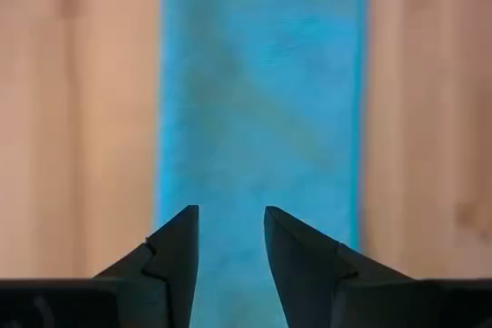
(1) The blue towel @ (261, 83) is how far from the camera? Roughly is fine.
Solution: 207 mm
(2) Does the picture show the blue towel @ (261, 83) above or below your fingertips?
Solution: Above
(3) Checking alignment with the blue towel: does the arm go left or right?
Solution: Right
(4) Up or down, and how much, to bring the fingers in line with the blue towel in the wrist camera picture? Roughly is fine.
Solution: 40 mm up
